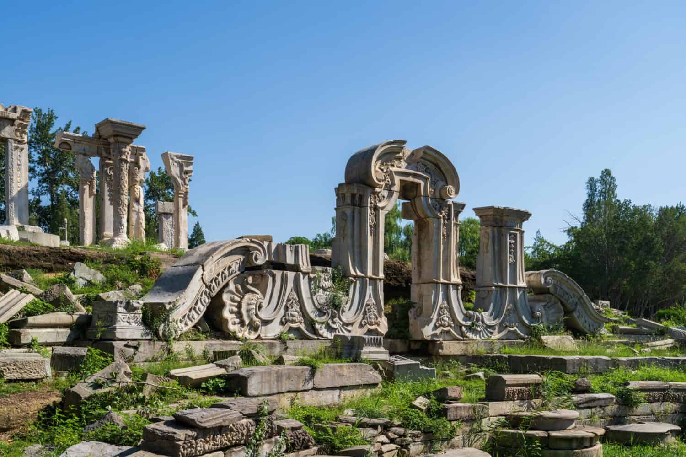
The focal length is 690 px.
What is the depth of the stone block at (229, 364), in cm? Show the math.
Opposite edges: (216, 366), (241, 358)
True size ≈ 30.1 cm
Size in pixels = sqrt((241 - 216)^2 + (366 - 358)^2) = 26 px
Distance from the camera = focal length * true size / size in pixels = 690 * 30.1 / 26 = 798.8 cm
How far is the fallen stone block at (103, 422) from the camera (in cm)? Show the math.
Opposite edges: (83, 431), (126, 425)
True size ≈ 38.0 cm
Size in pixels = sqrt((126 - 83)^2 + (431 - 425)^2) = 43 px
Distance from the camera = focal length * true size / size in pixels = 690 * 38.0 / 43 = 609.8 cm
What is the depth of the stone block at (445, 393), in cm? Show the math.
Opposite edges: (431, 394), (463, 391)
True size ≈ 36.9 cm
Size in pixels = sqrt((463 - 431)^2 + (394 - 391)^2) = 32 px
Distance from the camera = focal length * true size / size in pixels = 690 * 36.9 / 32 = 795.7 cm
